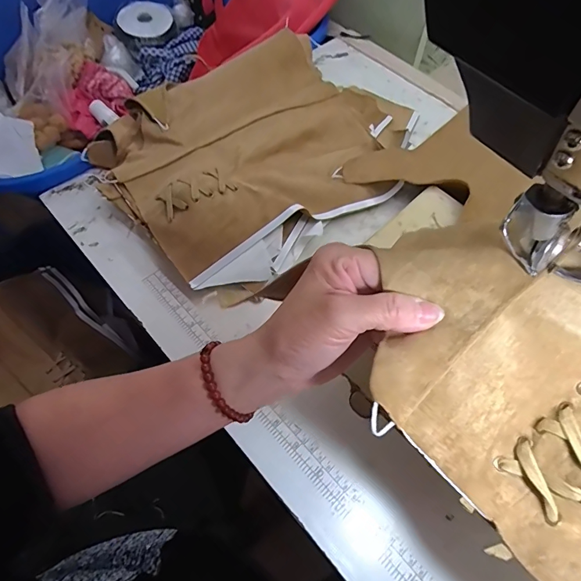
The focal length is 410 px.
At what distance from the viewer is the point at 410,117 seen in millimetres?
555

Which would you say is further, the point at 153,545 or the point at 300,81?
the point at 300,81

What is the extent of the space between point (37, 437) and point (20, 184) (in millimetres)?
339

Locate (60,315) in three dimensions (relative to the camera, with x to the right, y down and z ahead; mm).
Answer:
(-358, 38, 645)

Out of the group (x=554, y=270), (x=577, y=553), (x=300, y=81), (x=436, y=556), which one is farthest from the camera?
(x=300, y=81)

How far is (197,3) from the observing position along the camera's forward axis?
85.1cm

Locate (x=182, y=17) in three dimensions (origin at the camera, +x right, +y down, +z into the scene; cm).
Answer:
(-21.6, -54.8, 83.2)

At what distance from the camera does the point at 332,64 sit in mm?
615

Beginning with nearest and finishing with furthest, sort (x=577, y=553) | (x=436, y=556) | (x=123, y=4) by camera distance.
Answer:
(x=577, y=553)
(x=436, y=556)
(x=123, y=4)

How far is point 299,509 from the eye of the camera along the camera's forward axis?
1.097 feet

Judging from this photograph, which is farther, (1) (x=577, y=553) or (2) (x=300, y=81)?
(2) (x=300, y=81)

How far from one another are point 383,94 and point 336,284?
1.458 feet

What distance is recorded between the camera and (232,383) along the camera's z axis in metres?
0.257

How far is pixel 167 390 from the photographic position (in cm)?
26.8

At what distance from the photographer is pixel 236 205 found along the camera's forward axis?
1.404ft

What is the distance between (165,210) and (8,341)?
432 mm

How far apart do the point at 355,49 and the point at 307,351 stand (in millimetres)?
577

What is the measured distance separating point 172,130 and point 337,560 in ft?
1.521

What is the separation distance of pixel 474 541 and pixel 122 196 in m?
0.470

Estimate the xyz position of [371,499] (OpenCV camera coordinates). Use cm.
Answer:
(6.7, 17.3, 34.2)

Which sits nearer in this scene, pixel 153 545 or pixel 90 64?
pixel 153 545

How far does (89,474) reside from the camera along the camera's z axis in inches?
11.08

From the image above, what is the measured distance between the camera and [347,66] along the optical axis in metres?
0.613
